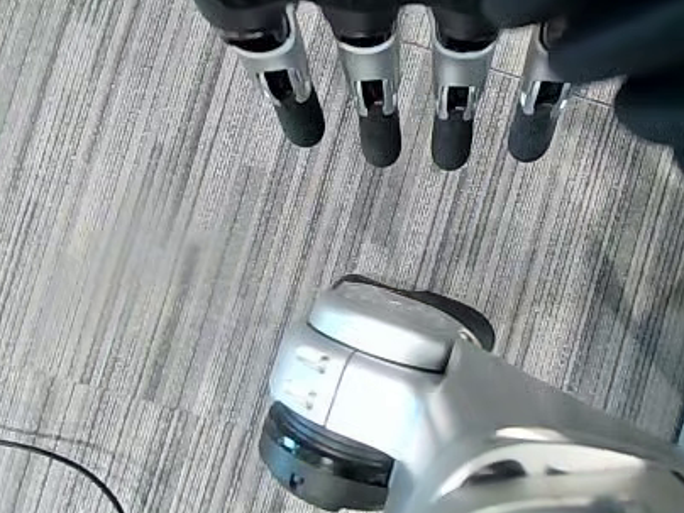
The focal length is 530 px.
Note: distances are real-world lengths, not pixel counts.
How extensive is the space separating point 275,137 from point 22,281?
0.28 meters

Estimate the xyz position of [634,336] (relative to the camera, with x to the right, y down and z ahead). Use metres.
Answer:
(0.307, 0.085, 0.522)

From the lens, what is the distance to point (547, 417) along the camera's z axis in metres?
0.19

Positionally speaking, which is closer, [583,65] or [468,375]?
[583,65]

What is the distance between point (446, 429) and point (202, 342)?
1.332 feet

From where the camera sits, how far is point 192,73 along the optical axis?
1.812ft

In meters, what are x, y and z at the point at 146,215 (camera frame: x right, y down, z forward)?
(-0.190, -0.042, 0.563)

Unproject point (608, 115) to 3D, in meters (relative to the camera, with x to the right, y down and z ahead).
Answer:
(0.281, -0.149, 0.518)

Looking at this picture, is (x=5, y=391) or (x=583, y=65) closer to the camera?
(x=583, y=65)

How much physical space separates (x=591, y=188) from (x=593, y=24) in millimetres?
514

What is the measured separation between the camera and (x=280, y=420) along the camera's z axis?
279 mm

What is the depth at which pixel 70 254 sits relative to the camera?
572 mm

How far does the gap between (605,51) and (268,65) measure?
95mm

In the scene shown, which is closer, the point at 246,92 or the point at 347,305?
the point at 347,305

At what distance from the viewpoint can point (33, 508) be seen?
1.922ft

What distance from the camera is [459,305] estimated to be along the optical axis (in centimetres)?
53.2

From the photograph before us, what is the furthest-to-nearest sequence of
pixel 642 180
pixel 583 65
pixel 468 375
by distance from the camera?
pixel 642 180
pixel 468 375
pixel 583 65

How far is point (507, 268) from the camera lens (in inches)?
20.89

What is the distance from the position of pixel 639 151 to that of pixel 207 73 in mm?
453

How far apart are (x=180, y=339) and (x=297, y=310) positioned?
0.12 metres

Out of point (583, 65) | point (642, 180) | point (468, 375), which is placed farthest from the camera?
point (642, 180)

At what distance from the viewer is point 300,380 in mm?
262

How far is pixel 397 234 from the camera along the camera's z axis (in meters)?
0.54
